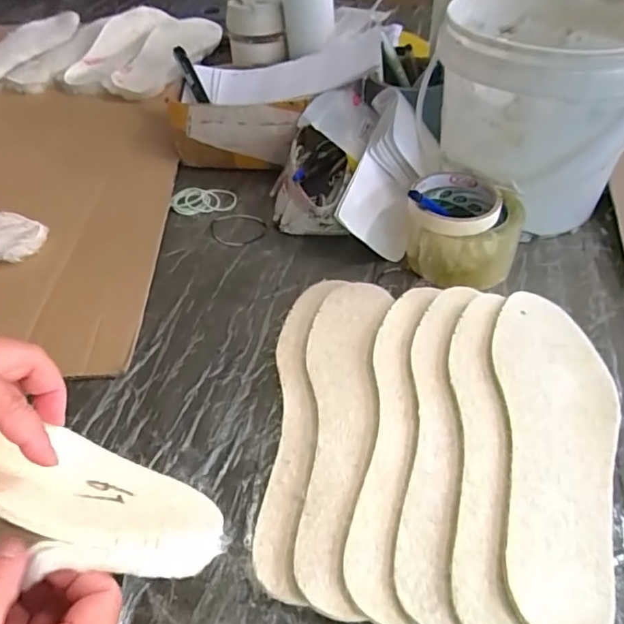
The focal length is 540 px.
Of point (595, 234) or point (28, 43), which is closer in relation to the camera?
point (595, 234)

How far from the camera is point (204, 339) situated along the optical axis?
0.485m

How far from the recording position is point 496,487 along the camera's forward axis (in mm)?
356

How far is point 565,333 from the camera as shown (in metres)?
0.452

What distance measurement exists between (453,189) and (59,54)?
0.692 metres

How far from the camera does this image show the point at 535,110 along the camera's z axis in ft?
1.511

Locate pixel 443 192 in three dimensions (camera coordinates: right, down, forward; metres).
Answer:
(0.134, -0.121, 0.537)

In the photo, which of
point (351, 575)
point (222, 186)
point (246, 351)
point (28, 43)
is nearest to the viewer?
point (351, 575)

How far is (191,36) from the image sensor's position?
0.885 m

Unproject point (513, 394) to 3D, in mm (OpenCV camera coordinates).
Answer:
(152, 62, 403)

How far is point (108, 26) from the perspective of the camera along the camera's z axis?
87.9 centimetres

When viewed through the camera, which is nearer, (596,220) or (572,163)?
(572,163)

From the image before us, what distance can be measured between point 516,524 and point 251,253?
0.362 meters

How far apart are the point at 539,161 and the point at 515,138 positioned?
0.114 feet

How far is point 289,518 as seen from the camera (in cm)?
35.6

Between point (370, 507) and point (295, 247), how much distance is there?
303 millimetres

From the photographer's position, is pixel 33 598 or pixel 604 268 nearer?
pixel 33 598

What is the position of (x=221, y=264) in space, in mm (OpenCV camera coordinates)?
(-93, -49, 559)

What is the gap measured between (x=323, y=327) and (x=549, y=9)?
43.2 centimetres

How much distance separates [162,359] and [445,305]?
252 mm

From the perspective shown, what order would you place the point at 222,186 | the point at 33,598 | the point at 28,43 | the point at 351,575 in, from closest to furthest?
1. the point at 33,598
2. the point at 351,575
3. the point at 222,186
4. the point at 28,43

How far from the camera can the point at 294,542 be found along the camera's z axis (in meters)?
0.341

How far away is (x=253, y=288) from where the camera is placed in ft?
1.749
